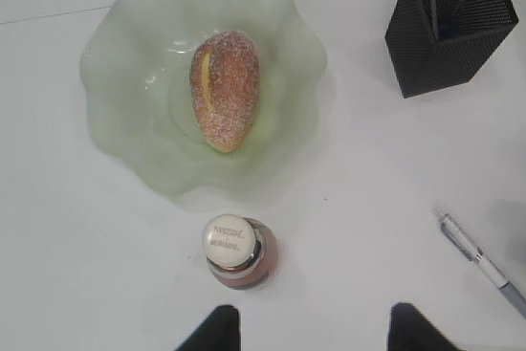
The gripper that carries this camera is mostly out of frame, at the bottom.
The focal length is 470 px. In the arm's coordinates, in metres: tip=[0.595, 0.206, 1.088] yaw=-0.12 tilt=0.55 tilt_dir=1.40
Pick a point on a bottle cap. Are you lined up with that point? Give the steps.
Bottle cap: at (228, 238)
Spot straight below the gripper: (297, 309)
Error right in the picture ~ -0.046 m
Error up in the picture ~ 0.045 m
Picture right, in the arm's axes = (cos(yaw), sin(yaw)) = (cos(-0.12), sin(-0.12)) = (0.993, -0.120)
Picture up, in the arm's axes = (-sin(yaw), cos(yaw)) = (0.120, 0.993)
Move = error right * picture right + error up * picture up = -0.046 * (0.993, -0.120) + 0.045 * (0.120, 0.993) = (-0.040, 0.050) m
Target = tip + move = (0.595, 0.206) + (-0.040, 0.050) = (0.555, 0.256) m
Distance to move = sqrt((-0.040)**2 + 0.050**2) = 0.064 m
Lined up (within 0.02 m)? 0.064 >= 0.02, so no
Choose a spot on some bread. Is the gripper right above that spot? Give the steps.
Bread: at (224, 76)
Spot straight below the gripper: (297, 309)
Error right in the picture ~ -0.068 m
Error up in the picture ~ 0.199 m
Picture right, in the arm's axes = (cos(yaw), sin(yaw)) = (cos(-0.12), sin(-0.12)) = (0.993, -0.120)
Picture up, in the arm's axes = (-sin(yaw), cos(yaw)) = (0.120, 0.993)
Move = error right * picture right + error up * picture up = -0.068 * (0.993, -0.120) + 0.199 * (0.120, 0.993) = (-0.044, 0.206) m
Target = tip + move = (0.595, 0.206) + (-0.044, 0.206) = (0.551, 0.412) m
Distance to move = sqrt((-0.044)**2 + 0.206**2) = 0.211 m
Lined up (within 0.02 m)? 0.211 >= 0.02, so no
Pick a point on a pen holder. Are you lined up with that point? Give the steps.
Pen holder: at (424, 57)
Spot straight below the gripper: (297, 309)
Error right in the picture ~ 0.104 m
Error up in the picture ~ 0.215 m
Picture right, in the arm's axes = (cos(yaw), sin(yaw)) = (cos(-0.12), sin(-0.12)) = (0.993, -0.120)
Picture up, in the arm's axes = (-sin(yaw), cos(yaw)) = (0.120, 0.993)
Move = error right * picture right + error up * picture up = 0.104 * (0.993, -0.120) + 0.215 * (0.120, 0.993) = (0.129, 0.201) m
Target = tip + move = (0.595, 0.206) + (0.129, 0.201) = (0.724, 0.407) m
Distance to move = sqrt(0.129**2 + 0.201**2) = 0.239 m
Lined up (within 0.02 m)? 0.239 >= 0.02, so no
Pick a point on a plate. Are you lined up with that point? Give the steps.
Plate: at (137, 56)
Spot straight below the gripper: (297, 309)
Error right in the picture ~ -0.160 m
Error up in the picture ~ 0.238 m
Picture right, in the arm's axes = (cos(yaw), sin(yaw)) = (cos(-0.12), sin(-0.12)) = (0.993, -0.120)
Picture up, in the arm's axes = (-sin(yaw), cos(yaw)) = (0.120, 0.993)
Move = error right * picture right + error up * picture up = -0.160 * (0.993, -0.120) + 0.238 * (0.120, 0.993) = (-0.130, 0.256) m
Target = tip + move = (0.595, 0.206) + (-0.130, 0.256) = (0.465, 0.462) m
Distance to move = sqrt((-0.130)**2 + 0.256**2) = 0.287 m
Lined up (within 0.02 m)? 0.287 >= 0.02, so no
